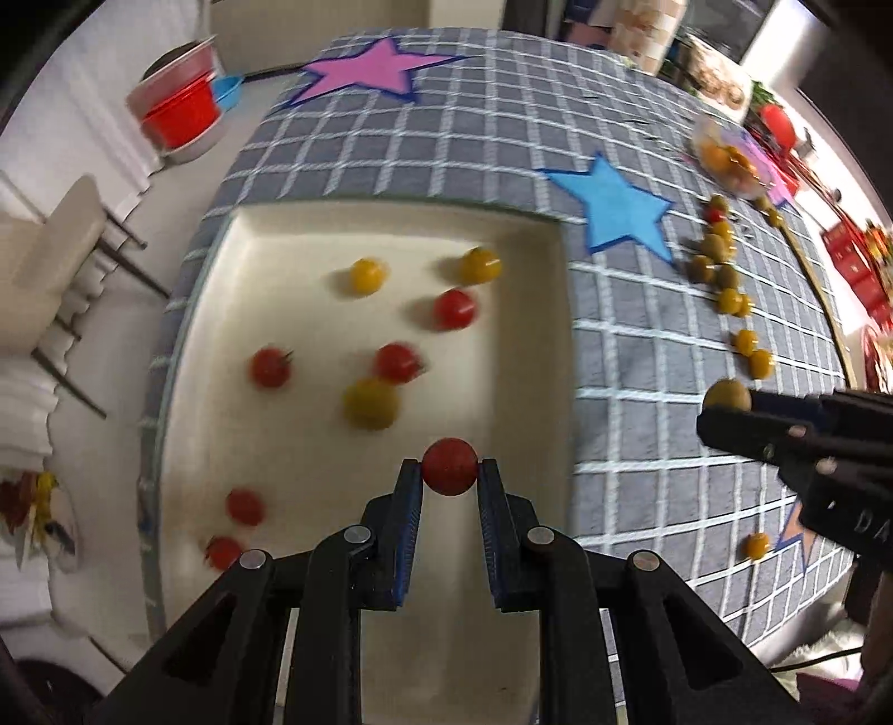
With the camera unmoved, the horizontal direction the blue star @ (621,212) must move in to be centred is left.
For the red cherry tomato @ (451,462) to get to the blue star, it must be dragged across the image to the right.
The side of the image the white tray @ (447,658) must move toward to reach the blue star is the right.
